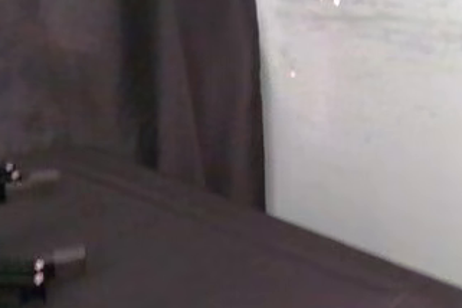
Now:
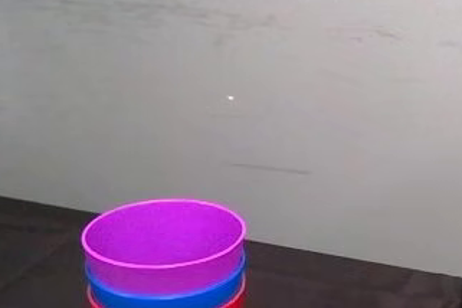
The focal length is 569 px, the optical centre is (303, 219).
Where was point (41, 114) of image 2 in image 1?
[348, 135]
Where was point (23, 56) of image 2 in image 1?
[340, 81]
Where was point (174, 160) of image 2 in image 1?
out of view
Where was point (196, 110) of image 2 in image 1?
out of view
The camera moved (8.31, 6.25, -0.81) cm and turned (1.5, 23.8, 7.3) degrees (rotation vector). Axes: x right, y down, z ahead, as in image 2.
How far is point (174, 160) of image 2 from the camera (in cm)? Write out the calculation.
Match in image 1: out of view, so can't triangulate
Depth ≈ 78.4 cm
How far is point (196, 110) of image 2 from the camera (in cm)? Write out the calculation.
Match in image 1: out of view, so can't triangulate
Depth ≈ 74.7 cm
